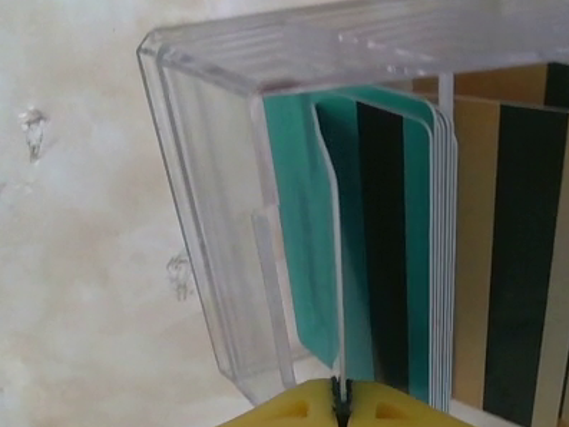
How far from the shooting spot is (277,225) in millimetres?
156

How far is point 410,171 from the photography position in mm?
101

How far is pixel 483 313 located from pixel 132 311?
95mm

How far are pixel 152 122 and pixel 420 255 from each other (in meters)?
0.072

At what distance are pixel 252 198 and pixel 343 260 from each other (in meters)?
0.036

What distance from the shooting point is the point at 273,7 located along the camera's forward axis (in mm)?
132

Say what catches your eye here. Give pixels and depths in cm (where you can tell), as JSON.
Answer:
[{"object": "teal card", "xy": [406, 252], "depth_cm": 11.1}, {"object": "clear rack", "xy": [205, 222]}]

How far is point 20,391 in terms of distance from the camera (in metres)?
0.166

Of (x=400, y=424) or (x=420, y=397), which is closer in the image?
(x=400, y=424)

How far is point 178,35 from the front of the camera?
5.13 inches

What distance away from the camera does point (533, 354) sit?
12.6 centimetres

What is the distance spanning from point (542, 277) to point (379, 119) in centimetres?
5.0

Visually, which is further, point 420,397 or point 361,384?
point 420,397

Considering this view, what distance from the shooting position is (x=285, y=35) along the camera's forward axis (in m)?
0.128

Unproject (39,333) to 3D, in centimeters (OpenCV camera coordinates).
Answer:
(-6.6, 3.2, 15.9)

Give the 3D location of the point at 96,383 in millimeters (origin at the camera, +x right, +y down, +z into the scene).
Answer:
(-54, 49, 171)

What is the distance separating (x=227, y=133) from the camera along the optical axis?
0.143 meters

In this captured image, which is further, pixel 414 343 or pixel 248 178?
pixel 248 178
